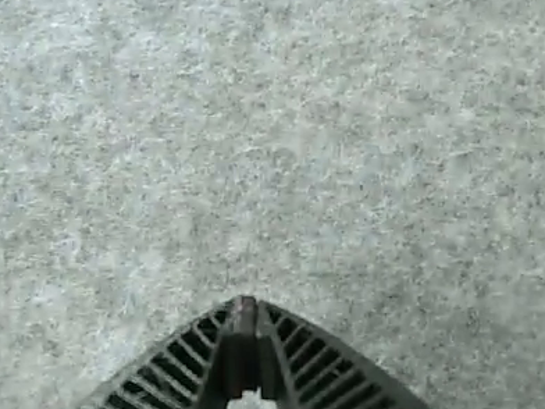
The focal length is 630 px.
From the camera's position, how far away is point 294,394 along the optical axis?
95mm

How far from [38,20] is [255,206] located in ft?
0.296

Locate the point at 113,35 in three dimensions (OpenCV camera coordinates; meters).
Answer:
(-0.045, -0.048, 0.181)

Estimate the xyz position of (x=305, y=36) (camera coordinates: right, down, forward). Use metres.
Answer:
(0.009, -0.044, 0.166)

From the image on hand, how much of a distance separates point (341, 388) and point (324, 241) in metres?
0.060

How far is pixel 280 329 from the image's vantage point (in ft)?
0.373

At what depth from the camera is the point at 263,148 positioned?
162 millimetres

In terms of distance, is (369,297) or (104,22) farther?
(104,22)

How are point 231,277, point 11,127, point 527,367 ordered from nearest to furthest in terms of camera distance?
point 527,367 < point 231,277 < point 11,127

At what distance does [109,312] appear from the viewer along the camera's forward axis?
16.2 centimetres

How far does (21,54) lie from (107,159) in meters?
0.045

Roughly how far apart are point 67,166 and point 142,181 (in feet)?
0.076

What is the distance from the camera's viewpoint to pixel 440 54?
0.512 ft

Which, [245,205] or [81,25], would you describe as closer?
[245,205]

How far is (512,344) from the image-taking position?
0.137m

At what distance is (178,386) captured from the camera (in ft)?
0.325

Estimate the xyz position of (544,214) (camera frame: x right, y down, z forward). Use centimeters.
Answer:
(6.1, 0.2, 14.1)

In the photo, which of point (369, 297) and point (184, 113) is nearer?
point (369, 297)

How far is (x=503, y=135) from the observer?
148mm

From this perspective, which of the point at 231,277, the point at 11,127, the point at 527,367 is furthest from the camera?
the point at 11,127

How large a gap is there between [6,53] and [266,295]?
0.354 feet

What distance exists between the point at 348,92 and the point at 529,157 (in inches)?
1.81

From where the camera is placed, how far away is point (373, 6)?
0.163m
